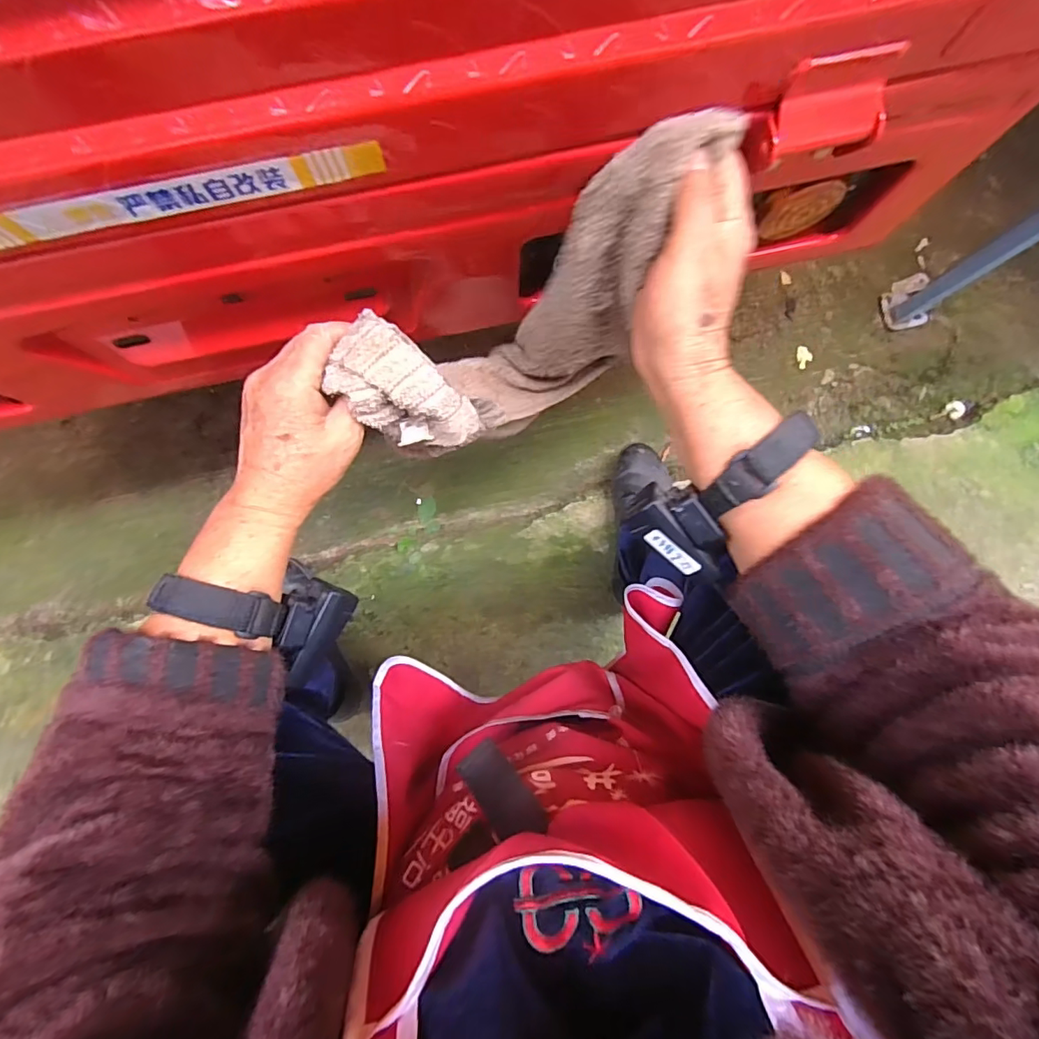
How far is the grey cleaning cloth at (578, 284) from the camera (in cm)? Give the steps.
Endpoints: (321, 388), (747, 115)
Real size ~ 38.9 cm
Size in pixels = sqrt((747 - 321)**2 + (388 - 115)**2) = 506 px
Focal length ~ 510 px
Depth = focal length * real size / size in pixels = 510 * 38.9 / 506 = 39.2 cm
